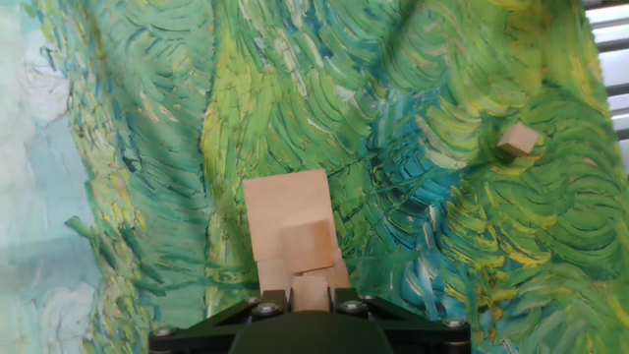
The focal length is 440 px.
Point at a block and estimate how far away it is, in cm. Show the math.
Location: (521, 137)
Edge pixels: (511, 154), (526, 126)
Size in pixels = sqrt((526 - 511)^2 + (154 - 126)^2) = 32 px
Actual size: about 2.6 cm
Distance from the camera = focal length * actual size / size in pixels = 440 * 2.6 / 32 = 35.8 cm
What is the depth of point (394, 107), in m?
0.388
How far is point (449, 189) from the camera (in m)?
0.381
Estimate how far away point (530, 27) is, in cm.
39.7
